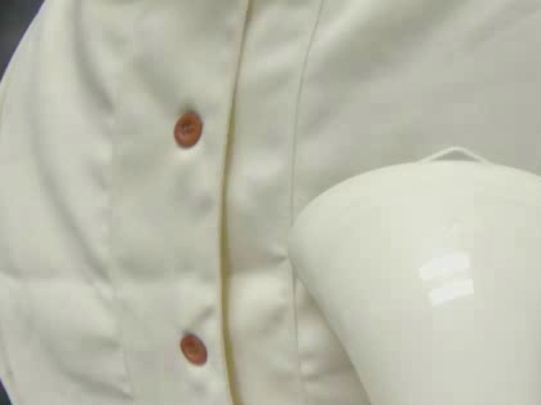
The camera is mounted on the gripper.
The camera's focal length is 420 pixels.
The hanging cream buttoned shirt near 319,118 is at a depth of 6 inches.
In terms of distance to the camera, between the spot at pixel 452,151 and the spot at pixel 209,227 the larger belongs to the spot at pixel 209,227.
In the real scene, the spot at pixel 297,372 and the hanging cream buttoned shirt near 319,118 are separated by 4 inches, point to point.
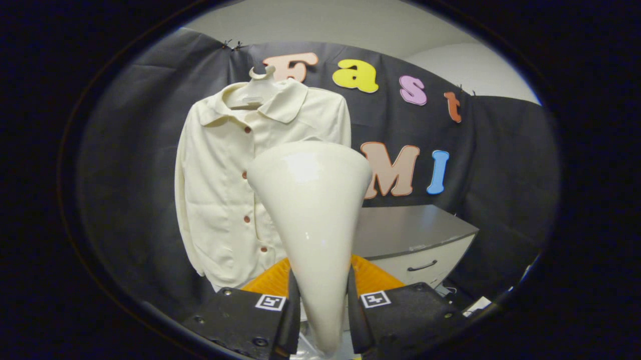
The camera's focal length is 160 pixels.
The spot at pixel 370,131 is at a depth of 27 inches.
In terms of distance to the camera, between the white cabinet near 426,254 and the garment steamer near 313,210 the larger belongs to the white cabinet.
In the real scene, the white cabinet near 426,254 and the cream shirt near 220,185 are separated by 21 inches, point to point.
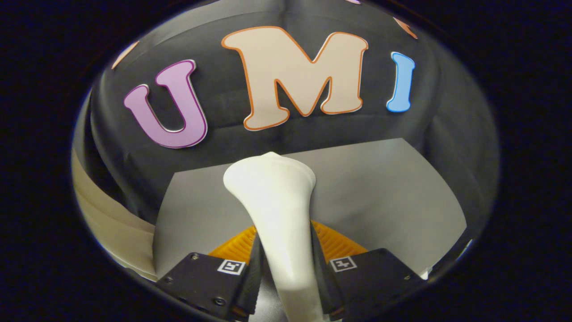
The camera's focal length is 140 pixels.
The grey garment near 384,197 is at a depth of 9 inches.
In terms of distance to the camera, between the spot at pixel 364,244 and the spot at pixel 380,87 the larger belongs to the spot at pixel 380,87.
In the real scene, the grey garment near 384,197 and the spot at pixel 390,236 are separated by 4 inches, point to point.
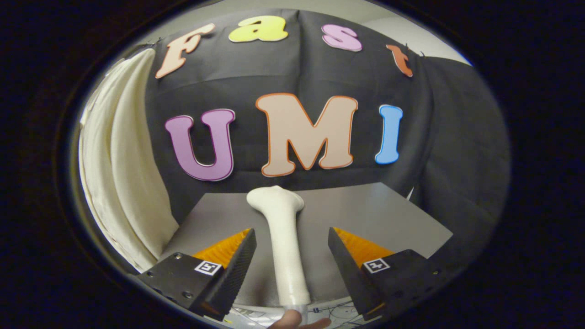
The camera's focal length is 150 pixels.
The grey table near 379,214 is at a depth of 12 inches.
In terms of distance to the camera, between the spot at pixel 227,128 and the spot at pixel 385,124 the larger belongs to the spot at pixel 385,124.
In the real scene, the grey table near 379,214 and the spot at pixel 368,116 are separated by 16 inches, point to point.
